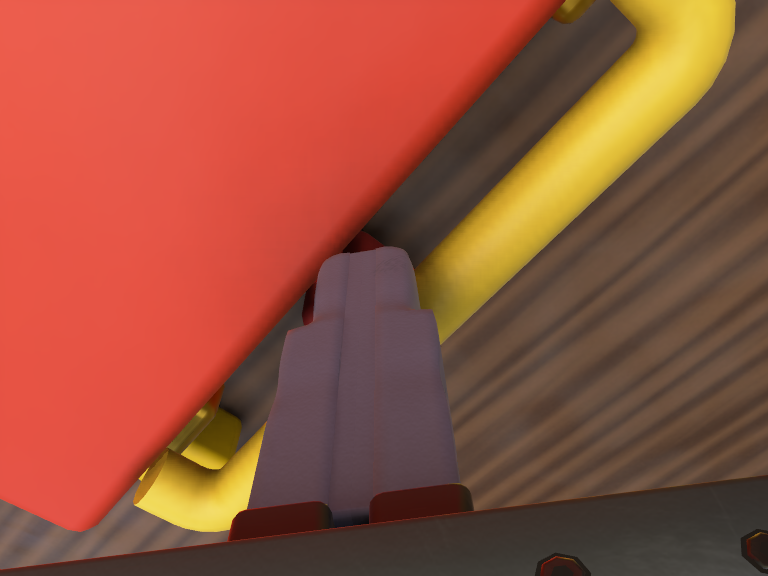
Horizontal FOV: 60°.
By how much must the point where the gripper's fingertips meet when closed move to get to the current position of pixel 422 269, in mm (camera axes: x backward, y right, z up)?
(-4, 12, 8)

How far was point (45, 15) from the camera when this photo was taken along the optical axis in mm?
129

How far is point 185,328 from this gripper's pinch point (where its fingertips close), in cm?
5.0

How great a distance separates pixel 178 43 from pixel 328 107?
0.032 m

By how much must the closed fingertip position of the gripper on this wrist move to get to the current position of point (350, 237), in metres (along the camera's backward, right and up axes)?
(-0.004, -0.006, 0.016)

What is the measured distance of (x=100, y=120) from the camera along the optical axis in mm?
140

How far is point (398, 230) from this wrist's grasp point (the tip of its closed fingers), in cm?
10.8

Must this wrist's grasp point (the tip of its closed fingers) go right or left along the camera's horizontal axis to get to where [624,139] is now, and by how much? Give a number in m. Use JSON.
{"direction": "right", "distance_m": 0.051}

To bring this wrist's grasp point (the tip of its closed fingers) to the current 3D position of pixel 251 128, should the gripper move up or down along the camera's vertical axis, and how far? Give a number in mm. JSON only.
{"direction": "up", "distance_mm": 38}

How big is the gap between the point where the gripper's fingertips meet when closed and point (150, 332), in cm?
5.9

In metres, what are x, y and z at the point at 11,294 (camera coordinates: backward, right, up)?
(-0.162, -0.091, -0.002)

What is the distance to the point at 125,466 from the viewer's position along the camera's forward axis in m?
0.192

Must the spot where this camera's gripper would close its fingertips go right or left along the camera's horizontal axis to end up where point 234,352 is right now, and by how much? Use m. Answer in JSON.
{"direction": "left", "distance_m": 0.037}

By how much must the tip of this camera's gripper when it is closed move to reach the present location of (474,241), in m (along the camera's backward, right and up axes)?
(0.005, 0.023, 0.014)

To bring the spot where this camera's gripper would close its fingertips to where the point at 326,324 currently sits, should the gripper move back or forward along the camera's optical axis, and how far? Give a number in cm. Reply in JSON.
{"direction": "back", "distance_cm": 3.4}

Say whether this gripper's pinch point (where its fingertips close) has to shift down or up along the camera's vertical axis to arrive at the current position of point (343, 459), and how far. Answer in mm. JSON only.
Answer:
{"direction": "down", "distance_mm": 20}

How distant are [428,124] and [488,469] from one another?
0.738 ft

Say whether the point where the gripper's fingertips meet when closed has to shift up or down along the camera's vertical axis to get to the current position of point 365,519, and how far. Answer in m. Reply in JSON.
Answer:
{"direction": "down", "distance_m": 0.025}

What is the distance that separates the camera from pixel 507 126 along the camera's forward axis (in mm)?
237
